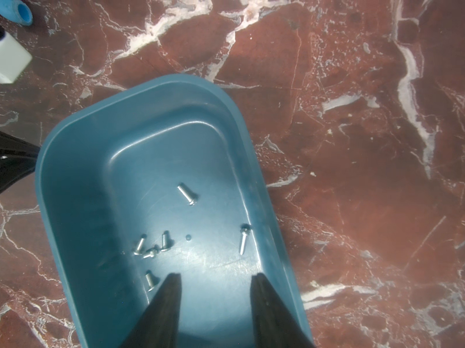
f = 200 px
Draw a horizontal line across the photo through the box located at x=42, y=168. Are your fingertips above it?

no

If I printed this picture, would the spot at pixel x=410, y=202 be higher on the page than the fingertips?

yes

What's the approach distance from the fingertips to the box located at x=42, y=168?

around 3 inches

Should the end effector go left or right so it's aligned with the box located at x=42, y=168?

left

